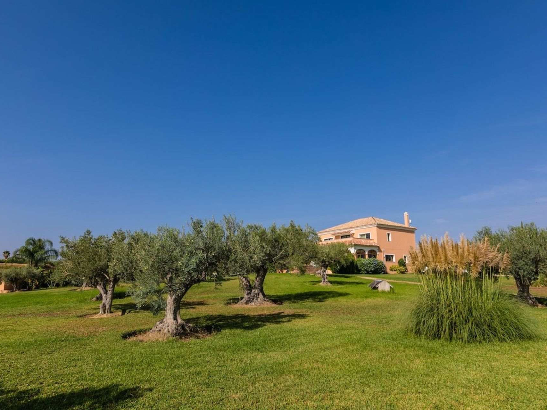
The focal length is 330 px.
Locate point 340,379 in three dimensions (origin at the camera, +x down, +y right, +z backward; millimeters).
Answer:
(3705, 1413, -6901)

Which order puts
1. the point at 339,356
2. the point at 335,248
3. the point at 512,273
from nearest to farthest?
1. the point at 339,356
2. the point at 512,273
3. the point at 335,248

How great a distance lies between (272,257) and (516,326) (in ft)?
45.4

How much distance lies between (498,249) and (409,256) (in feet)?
35.4

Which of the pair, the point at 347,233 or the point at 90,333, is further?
the point at 347,233

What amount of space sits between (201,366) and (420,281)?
24.8 feet

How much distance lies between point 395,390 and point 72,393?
6308 millimetres

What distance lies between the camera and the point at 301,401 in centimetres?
582

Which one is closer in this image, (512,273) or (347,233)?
(512,273)

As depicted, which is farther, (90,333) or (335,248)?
(335,248)

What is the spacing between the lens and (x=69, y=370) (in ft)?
26.2

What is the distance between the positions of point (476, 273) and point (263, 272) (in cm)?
1400

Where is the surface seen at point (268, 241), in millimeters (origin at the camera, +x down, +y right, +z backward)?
(2380, -352, -20996)

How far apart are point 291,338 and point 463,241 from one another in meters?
6.29

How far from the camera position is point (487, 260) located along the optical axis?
10181 millimetres

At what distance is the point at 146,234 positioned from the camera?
13.4m

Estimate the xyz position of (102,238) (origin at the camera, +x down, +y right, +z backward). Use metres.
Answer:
(1.85, -9.23, -17.55)

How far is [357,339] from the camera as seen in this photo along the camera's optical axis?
411 inches

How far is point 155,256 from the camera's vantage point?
37.1 feet

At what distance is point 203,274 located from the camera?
40.8ft

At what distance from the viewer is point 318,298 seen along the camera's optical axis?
2344cm

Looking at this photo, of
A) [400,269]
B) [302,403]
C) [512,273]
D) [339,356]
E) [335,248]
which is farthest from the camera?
[400,269]

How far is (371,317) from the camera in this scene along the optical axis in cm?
1483
